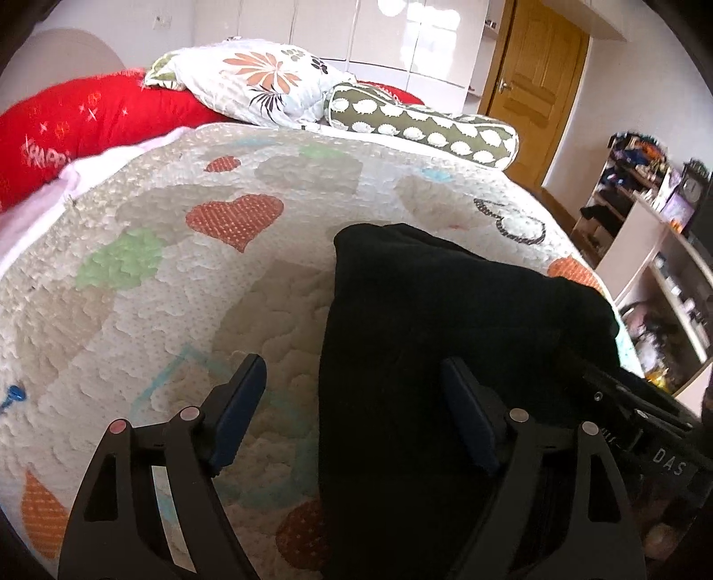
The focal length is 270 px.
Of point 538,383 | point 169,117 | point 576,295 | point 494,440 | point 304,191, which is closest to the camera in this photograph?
point 494,440

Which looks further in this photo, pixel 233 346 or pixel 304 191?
pixel 304 191

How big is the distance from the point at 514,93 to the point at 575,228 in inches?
54.56

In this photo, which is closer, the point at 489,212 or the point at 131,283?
the point at 131,283

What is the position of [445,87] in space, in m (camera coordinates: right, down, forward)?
(0.646, -1.427, 1.450)

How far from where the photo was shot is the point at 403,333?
0.120m

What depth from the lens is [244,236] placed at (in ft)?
0.662

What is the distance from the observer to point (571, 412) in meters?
0.098

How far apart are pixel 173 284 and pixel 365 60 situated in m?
1.991

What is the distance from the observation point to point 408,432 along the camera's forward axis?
0.098m

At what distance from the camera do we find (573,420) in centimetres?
9.4

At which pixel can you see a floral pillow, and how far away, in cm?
[259, 80], 40.9 cm

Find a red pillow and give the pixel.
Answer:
(89, 121)

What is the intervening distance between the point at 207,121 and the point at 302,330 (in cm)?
58.4

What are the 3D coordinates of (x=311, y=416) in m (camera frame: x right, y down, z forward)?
(-0.019, 0.057, 0.115)

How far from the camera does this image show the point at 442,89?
57.73 inches

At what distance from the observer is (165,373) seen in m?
0.113

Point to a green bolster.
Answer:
(424, 125)

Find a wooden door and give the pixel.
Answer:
(535,67)

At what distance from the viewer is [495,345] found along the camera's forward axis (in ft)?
0.392

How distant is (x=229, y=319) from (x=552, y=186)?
10.473ft
